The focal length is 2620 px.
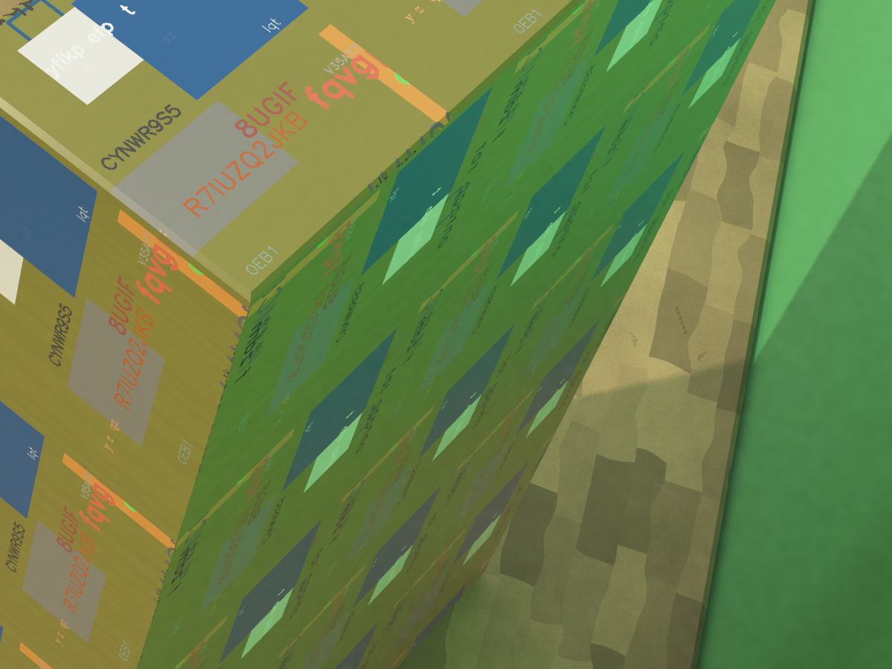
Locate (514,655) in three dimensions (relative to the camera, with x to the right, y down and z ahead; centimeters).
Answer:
(1.8, 8.5, 69.4)

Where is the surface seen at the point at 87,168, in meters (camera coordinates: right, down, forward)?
(-0.047, -0.022, 0.345)

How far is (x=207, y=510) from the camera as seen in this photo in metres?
0.39

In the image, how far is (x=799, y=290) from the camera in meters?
0.74

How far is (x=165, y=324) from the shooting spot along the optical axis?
0.36 meters

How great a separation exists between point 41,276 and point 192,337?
2.8cm

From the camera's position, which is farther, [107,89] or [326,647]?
[326,647]

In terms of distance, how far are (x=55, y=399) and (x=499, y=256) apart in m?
0.10

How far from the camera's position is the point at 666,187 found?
0.55m

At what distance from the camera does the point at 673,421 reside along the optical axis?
75.0 cm

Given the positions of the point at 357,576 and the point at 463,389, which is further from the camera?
the point at 357,576

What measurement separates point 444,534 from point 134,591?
202 mm

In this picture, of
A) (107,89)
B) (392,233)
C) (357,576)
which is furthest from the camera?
(357,576)

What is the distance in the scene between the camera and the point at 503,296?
48.0 centimetres

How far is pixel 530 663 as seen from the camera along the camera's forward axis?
69.4 centimetres

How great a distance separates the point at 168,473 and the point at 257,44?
0.210 feet

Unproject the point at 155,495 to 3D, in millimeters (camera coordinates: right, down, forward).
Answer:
(-43, 24, 386)

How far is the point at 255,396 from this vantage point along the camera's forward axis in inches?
14.72

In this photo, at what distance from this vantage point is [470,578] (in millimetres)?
690

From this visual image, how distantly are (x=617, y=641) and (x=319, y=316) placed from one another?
346mm

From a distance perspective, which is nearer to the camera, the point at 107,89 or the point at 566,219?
the point at 107,89

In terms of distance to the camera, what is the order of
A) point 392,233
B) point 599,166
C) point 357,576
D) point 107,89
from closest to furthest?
point 107,89
point 392,233
point 599,166
point 357,576

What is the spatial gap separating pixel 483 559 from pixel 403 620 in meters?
0.06
